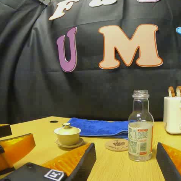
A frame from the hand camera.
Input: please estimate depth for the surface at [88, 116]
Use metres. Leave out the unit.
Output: 0.803
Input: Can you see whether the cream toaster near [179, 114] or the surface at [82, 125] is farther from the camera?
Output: surface at [82, 125]
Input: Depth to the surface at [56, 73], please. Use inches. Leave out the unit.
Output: 33.5
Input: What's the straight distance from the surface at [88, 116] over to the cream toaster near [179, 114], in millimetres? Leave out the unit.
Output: 574
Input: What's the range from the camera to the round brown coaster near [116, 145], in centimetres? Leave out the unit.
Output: 37.1
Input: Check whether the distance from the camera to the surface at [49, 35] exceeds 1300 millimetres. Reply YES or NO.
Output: NO
